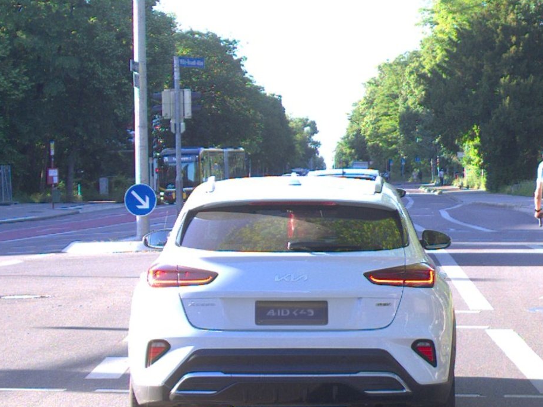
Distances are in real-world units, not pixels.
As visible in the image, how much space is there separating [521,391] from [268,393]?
4.08 metres

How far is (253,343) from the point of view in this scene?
1038cm

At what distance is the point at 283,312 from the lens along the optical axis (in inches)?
408

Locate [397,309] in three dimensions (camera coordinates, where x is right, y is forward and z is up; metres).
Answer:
(0.64, 10.39, -0.54)

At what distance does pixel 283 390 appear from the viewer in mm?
10331

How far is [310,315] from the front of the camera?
10417 mm

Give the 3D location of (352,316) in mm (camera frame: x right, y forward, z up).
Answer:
(414, 10425, -576)

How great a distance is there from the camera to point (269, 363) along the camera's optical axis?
10349 mm

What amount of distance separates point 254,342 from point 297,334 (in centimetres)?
26

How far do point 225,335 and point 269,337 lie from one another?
0.79 ft

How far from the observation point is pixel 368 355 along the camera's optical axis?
10.4m

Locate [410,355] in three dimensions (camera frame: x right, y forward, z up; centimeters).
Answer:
(71, 1041, -78)

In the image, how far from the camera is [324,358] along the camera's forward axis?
10317 mm

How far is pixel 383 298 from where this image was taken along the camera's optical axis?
1039 centimetres

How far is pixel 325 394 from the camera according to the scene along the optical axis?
1032cm
